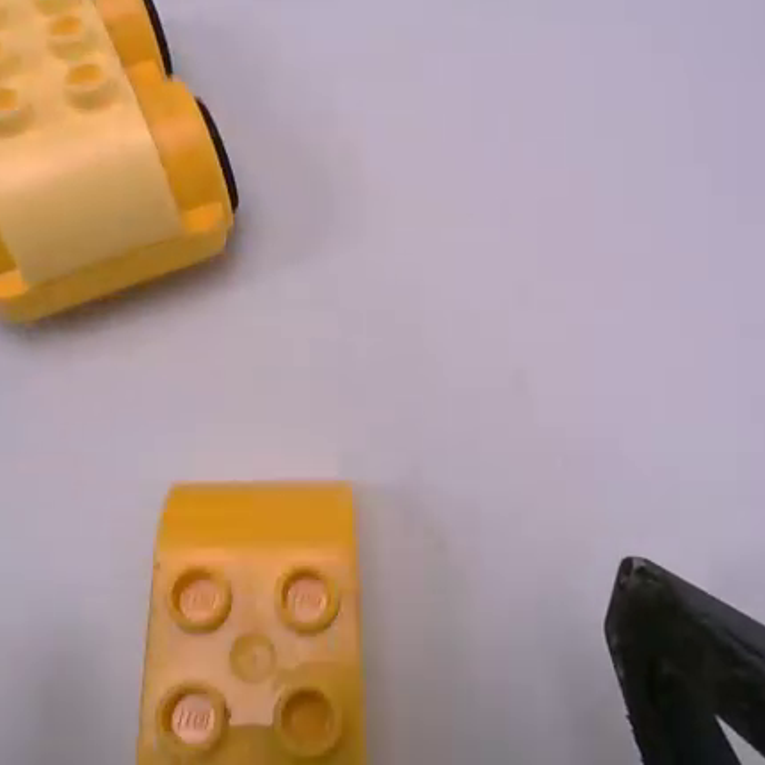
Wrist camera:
[request] Which side of the small yellow plastic block at (x=251, y=676) do I nudge, left or right, so it ends up farther from the middle of the image?
A: right B: left
[reply] A
[request] Which way, leftward or rightward in the camera's view, must the small yellow plastic block at (x=251, y=676) be slid to knock into the toy?
A: leftward B: rightward
[reply] A
[request] If I pad the canvas so the toy ends up centred, which side needs no padding, right or left?
A: left B: right
[reply] B
